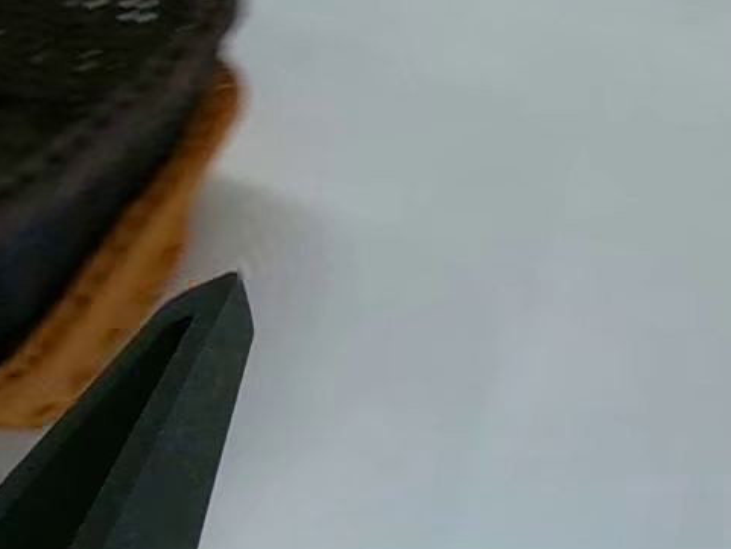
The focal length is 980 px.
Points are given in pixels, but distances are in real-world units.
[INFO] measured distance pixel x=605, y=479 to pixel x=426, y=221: 16cm.
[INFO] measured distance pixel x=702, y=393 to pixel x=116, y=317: 24cm.
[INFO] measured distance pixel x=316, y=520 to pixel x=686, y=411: 16cm.
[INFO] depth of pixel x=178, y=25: 42cm.
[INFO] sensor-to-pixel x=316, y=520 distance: 39cm.
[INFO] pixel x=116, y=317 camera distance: 38cm.
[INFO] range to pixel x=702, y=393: 41cm.
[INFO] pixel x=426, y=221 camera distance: 48cm.
